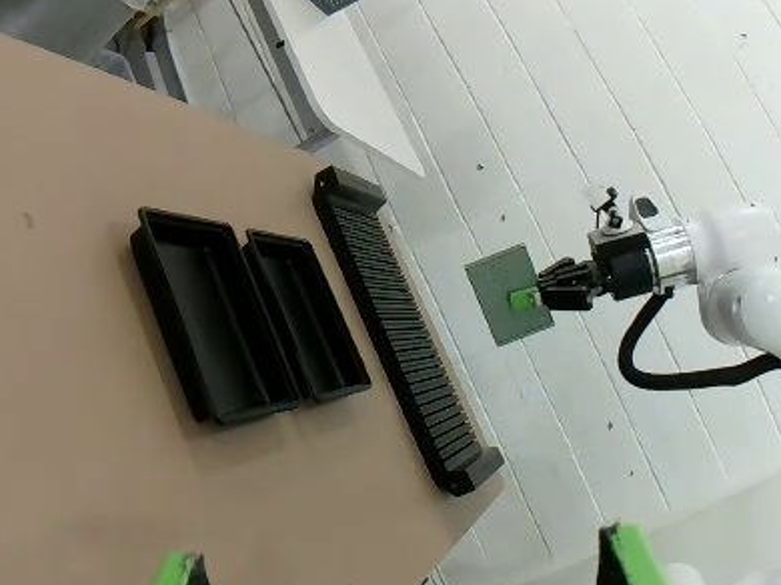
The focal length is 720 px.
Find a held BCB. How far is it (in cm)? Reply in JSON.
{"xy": [503, 291], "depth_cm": 87.7}
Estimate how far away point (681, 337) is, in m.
1.991
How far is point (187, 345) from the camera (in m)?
0.550
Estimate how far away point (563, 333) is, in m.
2.085
